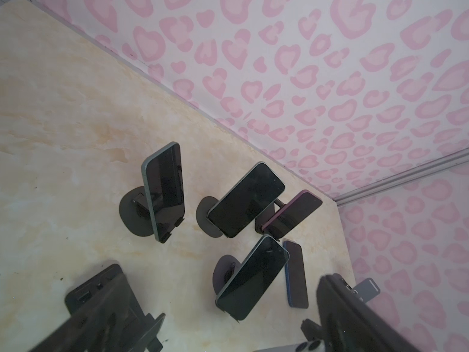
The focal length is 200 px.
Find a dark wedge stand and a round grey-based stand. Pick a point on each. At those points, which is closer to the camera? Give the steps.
Dark wedge stand: at (137, 338), depth ≈ 21.3 cm
Round grey-based stand: at (227, 264), depth ≈ 42.6 cm
Depths: 21.3 < 42.6
Answer: dark wedge stand
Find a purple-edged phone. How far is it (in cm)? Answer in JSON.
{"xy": [306, 202], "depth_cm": 45.9}
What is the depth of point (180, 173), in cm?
32.1
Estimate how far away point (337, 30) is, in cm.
42.6
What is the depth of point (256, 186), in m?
0.369
